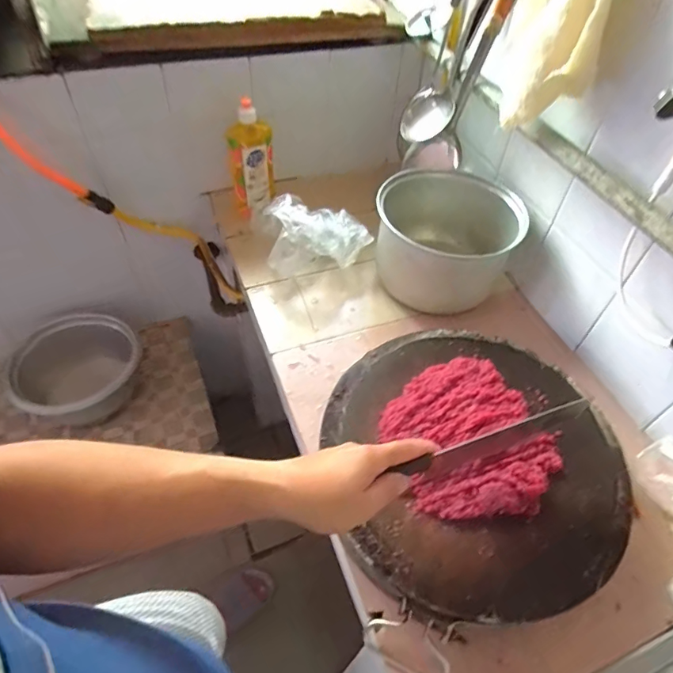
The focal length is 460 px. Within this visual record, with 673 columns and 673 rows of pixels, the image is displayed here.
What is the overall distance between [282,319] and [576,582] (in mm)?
559

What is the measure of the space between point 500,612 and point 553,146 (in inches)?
21.58

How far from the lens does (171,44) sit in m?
0.747

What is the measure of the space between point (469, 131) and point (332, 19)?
299 millimetres

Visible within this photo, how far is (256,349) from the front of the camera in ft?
4.573

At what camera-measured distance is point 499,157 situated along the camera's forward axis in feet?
2.582

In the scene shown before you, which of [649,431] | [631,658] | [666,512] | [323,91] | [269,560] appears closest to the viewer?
[631,658]

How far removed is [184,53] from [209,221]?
360 mm

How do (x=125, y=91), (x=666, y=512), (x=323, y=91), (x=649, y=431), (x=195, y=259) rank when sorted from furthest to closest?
(x=195, y=259)
(x=323, y=91)
(x=125, y=91)
(x=649, y=431)
(x=666, y=512)

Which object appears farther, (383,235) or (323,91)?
(323,91)

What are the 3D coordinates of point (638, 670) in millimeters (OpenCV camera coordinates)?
(317, 350, 486)

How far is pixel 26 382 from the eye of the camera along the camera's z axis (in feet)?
3.779

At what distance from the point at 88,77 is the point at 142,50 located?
10.7cm

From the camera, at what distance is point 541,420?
0.465m

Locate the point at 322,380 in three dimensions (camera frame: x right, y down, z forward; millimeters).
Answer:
(-21, 65, 690)

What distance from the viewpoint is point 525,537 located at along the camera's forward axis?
1.641 feet

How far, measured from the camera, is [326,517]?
38.3cm

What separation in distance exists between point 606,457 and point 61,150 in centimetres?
108.5

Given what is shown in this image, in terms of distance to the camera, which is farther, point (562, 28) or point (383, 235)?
point (383, 235)

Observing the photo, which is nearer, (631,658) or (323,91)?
(631,658)

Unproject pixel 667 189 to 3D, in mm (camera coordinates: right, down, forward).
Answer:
(374, -166, 524)

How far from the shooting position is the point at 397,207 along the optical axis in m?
0.853

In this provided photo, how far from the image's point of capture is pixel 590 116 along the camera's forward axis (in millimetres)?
608
